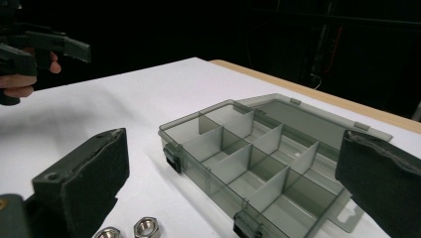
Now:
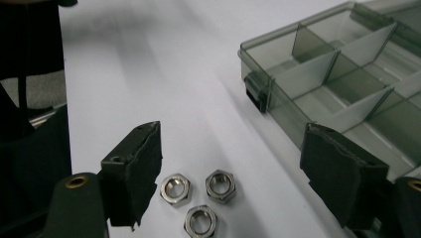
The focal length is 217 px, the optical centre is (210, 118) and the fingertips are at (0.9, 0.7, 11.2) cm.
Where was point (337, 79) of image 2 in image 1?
[229, 146]
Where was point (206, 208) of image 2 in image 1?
out of view
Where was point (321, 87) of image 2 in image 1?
[220, 152]
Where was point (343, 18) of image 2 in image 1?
[228, 109]
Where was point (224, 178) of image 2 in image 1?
[149, 223]
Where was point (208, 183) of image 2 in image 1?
[135, 229]
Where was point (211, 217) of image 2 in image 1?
out of view
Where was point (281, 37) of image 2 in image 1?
[188, 121]
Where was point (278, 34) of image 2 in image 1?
[186, 119]
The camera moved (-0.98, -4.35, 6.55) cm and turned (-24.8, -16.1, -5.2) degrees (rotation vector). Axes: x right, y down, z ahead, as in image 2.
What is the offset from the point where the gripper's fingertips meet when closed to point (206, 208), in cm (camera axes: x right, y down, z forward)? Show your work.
Same point in image 1: out of view, so can't triangulate
Depth ≈ 14.7 cm
Right of the camera = (x - centre x) * depth / focal length = (206 - 210) * 14.7 / 217 = -0.3 cm
Down from the camera = (y - centre y) * depth / focal length = (208 - 118) * 14.7 / 217 = 6.1 cm
From the fingertips = (right, down, depth) - fingertips = (-0.3, 6.1, 14.7) - (0.9, 0.7, 11.2) = (-1.2, 5.4, 3.5) cm
If I closed now, would that point be between the fingertips? no
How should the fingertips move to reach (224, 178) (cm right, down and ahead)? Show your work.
Same point in image 1: (149, 223)
Lens distortion: small
Without the rotation = (149, 223) rotated by (24.8, 16.1, 5.2) degrees = (211, 117)
Parallax in y = 117 - 178 = -61 px
Pixels from centre = 117 - 118 = -1 px
Depth = (focal length * move down - pixels from centre * move ahead) / parallax = (217 * (-4.35) - (-1) * 6.55) / (-61) = (-943.95 - (-6.55)) / (-61) = -937.4 / (-61) = 15.4 cm
Right of the camera = (x - centre x) * depth / focal length = (224 - 210) * 15.4 / 217 = 1.0 cm
Down from the camera = (y - centre y) * depth / focal length = (178 - 118) * 15.4 / 217 = 4.3 cm
From the fingertips = (right, down, depth) - fingertips = (1.0, 4.3, 15.4) - (0.9, 0.7, 11.2) = (0.1, 3.6, 4.2) cm
If I closed now, would that point be between the fingertips? no
